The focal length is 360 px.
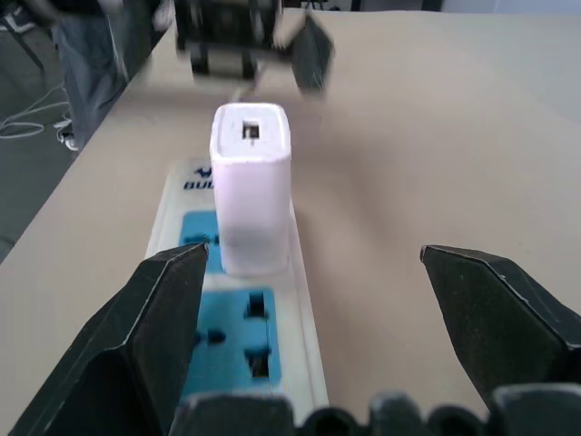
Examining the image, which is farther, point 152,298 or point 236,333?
point 236,333

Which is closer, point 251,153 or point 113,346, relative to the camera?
point 113,346

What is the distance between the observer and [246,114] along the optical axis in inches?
5.16

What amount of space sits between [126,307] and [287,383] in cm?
6.4

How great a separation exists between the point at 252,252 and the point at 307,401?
52 mm

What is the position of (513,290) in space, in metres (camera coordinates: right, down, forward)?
(0.044, 0.014, 0.068)

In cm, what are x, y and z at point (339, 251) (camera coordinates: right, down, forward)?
(2.7, 1.7, 18.1)

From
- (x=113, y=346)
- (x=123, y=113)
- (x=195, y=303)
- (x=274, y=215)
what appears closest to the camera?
(x=113, y=346)

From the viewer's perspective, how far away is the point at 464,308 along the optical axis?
81 millimetres

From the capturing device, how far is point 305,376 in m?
0.111

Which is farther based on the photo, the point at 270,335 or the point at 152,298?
the point at 270,335

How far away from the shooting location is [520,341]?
6.5cm

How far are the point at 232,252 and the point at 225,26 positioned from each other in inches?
4.97

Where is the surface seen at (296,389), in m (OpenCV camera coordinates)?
(0.003, 0.053, 0.108)

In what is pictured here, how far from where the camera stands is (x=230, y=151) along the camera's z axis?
0.113 meters

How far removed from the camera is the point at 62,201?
8.44 inches

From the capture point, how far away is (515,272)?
0.240 feet

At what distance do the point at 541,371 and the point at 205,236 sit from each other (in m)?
0.118

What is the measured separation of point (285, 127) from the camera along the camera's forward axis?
0.126m

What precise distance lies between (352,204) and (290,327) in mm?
107

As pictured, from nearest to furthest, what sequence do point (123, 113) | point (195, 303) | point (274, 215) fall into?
point (195, 303) → point (274, 215) → point (123, 113)

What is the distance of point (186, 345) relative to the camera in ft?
0.264

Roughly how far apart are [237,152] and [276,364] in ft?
0.223
